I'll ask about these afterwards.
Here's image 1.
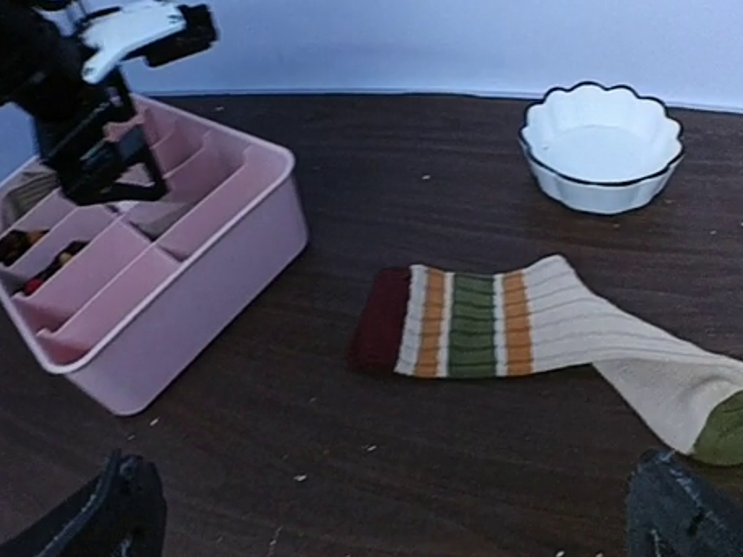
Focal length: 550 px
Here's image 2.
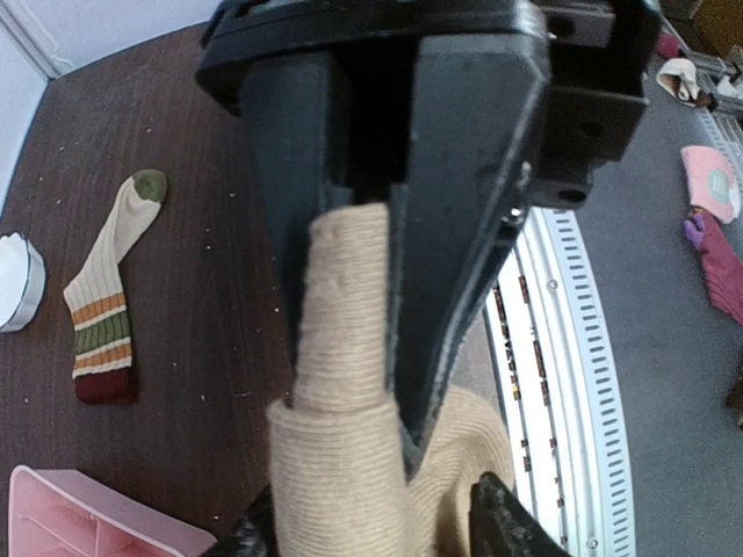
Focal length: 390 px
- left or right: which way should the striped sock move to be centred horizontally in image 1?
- Left.
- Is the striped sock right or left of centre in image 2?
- Left.
